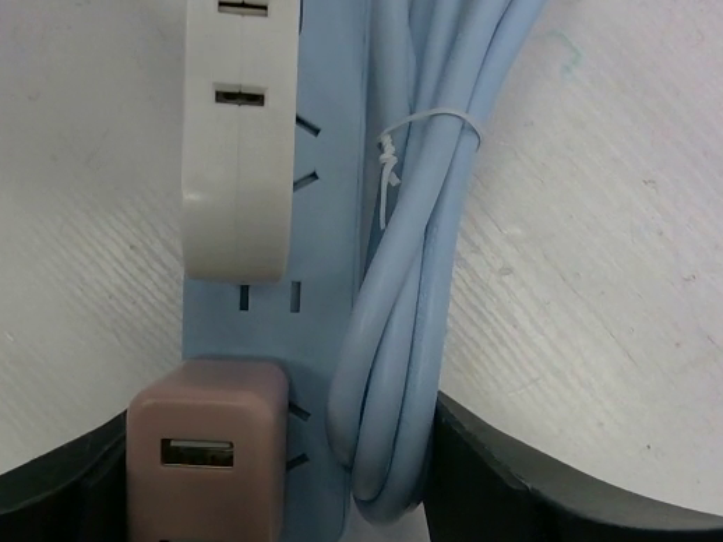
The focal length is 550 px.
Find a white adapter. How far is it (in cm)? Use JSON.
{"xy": [242, 41], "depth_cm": 7.7}
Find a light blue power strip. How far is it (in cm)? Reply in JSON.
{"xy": [291, 323], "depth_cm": 13.2}
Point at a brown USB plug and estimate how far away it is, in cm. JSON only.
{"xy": [207, 428], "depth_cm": 9.2}
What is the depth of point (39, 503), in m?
0.071
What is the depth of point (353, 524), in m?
0.165
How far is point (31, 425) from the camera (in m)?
0.168
